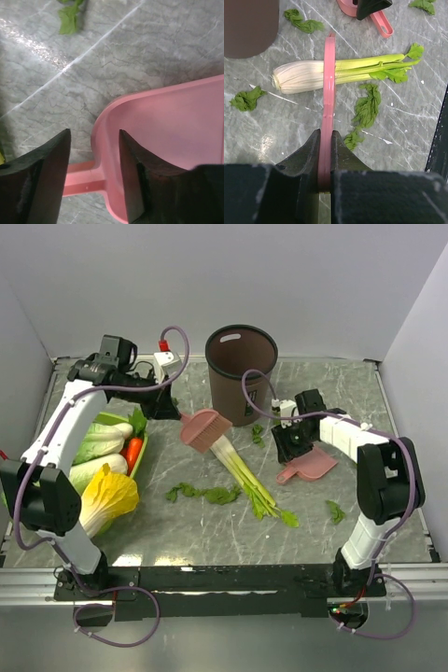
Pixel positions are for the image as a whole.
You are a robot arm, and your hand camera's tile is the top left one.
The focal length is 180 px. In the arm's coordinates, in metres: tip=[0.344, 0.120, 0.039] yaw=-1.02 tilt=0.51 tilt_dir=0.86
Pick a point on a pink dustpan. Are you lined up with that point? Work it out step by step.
Pink dustpan: at (171, 125)
Spot straight below the gripper: (94, 133)
Error right in the image ≈ 0.066 m
Error up in the image ≈ 0.000 m
Image right, in the arm's axes = (cos(yaw), sin(yaw)) = (cos(-1.02), sin(-1.02)) = (0.523, -0.852)
Image up, in the arm's axes = (-sin(yaw), cos(yaw)) = (0.852, 0.523)
Move = error right × image right + error up × image up = 0.066 × (0.523, -0.852) + 0.000 × (0.852, 0.523) = (0.035, -0.056) m
New position = tip + move = (0.344, 0.120) + (0.035, -0.056) = (0.379, 0.064) m
Length of the move = √(0.035² + (-0.056)²) = 0.066 m
Lined up (within 0.02 m)? 0.066 ≥ 0.02, so no
